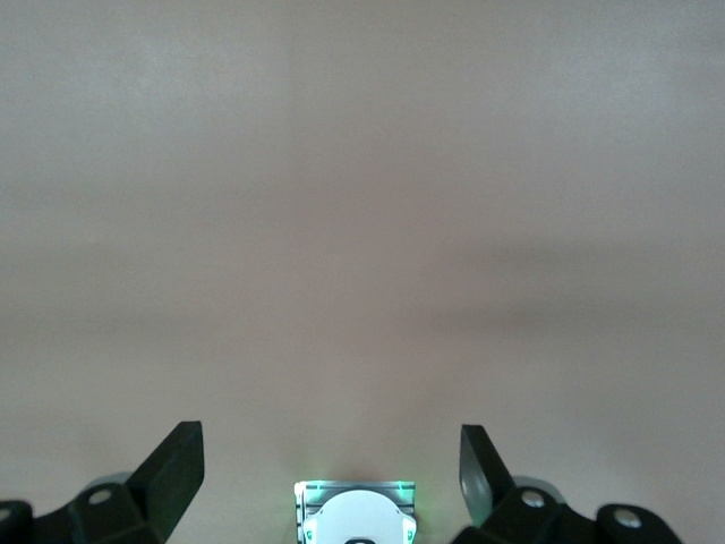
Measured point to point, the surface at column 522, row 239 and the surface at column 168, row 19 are 52 cm apart.
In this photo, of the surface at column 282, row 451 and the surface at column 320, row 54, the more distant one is the surface at column 282, row 451.
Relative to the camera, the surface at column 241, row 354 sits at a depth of 64 cm.
